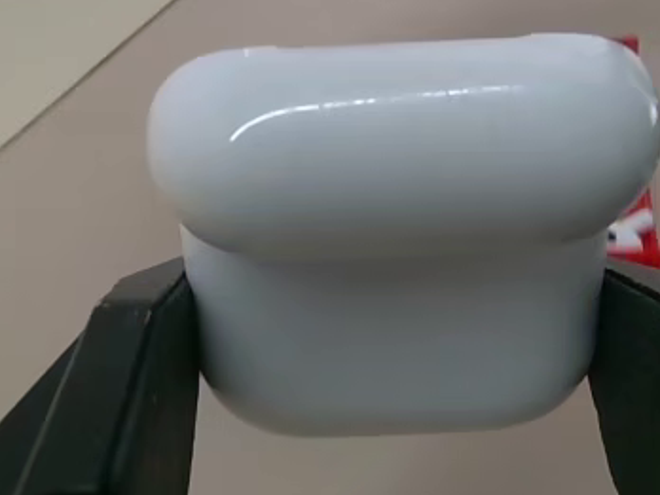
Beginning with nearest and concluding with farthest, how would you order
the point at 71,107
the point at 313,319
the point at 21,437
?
the point at 21,437, the point at 313,319, the point at 71,107

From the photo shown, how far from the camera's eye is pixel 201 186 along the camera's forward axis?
0.071 m

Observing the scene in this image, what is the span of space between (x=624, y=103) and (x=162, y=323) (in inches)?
2.03

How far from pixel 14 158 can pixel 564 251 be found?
36.7 cm

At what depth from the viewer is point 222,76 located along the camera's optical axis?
74 millimetres

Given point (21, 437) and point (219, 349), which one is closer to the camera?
point (21, 437)

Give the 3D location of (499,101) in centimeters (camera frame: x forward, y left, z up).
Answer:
(7.1, -1.6, 1.4)

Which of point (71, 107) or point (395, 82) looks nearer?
point (395, 82)

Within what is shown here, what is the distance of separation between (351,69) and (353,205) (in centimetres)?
1.4

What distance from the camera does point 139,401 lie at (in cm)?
6.9

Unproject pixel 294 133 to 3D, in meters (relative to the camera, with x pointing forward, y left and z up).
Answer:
(0.070, 0.003, 0.011)

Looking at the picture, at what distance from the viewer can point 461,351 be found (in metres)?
0.087

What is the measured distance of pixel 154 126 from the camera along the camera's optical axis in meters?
0.075

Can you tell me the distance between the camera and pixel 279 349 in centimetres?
8.7

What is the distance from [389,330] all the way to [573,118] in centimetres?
3.1

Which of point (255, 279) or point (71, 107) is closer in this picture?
point (255, 279)

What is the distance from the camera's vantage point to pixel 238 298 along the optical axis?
0.085 meters

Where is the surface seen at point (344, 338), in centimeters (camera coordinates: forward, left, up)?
(8.7, -0.2, -1.1)

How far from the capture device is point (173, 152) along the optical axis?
0.072 meters

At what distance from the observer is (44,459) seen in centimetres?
6.3

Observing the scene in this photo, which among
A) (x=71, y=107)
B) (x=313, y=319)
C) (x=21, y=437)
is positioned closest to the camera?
(x=21, y=437)

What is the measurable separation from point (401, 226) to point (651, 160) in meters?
0.025
